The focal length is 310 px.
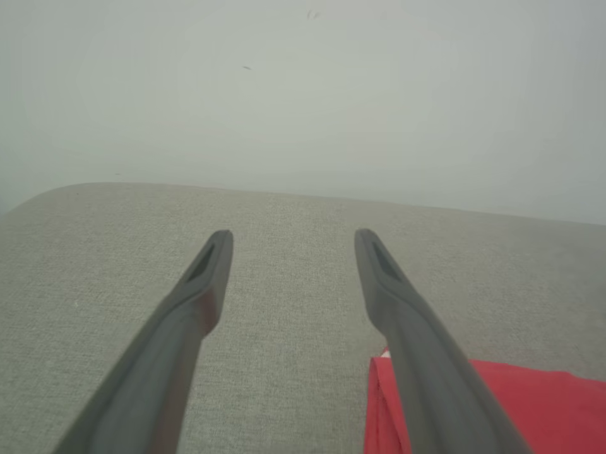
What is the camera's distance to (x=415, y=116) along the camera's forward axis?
0.581 metres

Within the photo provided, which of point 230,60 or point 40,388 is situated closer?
point 40,388

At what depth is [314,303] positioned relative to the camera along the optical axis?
0.281 meters

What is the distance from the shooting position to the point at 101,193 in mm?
443

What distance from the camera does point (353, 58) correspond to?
0.529 m

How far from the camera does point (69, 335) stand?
0.234 m

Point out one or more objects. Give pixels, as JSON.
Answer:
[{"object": "garment", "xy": [559, 410]}]

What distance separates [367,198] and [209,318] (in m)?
0.616

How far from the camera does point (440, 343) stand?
66mm

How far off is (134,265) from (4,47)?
567mm

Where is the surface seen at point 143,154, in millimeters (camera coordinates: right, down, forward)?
(-327, -151, 626)

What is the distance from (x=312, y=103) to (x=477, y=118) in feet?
1.048

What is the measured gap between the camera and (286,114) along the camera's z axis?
0.580m

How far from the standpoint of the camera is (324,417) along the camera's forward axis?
0.668ft

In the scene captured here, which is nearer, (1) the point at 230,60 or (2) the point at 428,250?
(2) the point at 428,250

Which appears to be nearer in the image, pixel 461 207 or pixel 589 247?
pixel 589 247

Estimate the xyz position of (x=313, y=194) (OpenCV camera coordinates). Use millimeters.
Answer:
(22, -72, 664)

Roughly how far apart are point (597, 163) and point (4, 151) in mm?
1263
